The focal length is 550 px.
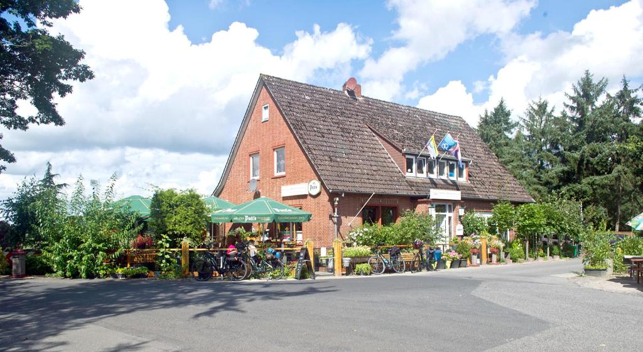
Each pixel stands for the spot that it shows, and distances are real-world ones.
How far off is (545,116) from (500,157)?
6237mm

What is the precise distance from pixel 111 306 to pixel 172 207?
8206 mm

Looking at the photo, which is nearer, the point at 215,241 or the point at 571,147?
the point at 215,241

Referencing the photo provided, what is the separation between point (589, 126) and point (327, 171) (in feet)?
103

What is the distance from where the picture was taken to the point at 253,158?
94.4 feet

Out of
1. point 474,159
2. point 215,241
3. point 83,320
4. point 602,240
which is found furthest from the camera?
point 474,159

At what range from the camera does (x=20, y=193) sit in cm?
2258

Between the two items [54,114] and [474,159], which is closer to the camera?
[54,114]

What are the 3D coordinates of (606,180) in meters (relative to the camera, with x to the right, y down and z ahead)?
(22.68, 0.32, 43.34)

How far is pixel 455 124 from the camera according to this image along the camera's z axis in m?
36.0

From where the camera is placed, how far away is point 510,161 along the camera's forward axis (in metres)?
50.0

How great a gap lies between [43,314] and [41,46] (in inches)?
565

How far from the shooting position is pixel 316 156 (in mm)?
24109

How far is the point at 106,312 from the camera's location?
1100 centimetres

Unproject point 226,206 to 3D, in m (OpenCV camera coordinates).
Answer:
(-4.33, 1.40, 25.02)

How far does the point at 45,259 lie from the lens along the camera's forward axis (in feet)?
65.7

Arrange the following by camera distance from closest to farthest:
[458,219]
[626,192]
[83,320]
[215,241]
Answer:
[83,320], [215,241], [458,219], [626,192]

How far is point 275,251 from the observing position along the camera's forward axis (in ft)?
62.1

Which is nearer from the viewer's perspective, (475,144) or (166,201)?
(166,201)

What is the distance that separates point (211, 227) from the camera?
28.4 m

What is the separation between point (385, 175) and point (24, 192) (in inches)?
618

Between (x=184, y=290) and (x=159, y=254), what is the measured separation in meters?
4.90

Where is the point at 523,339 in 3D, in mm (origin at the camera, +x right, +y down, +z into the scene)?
(3054, 2474, 8250)
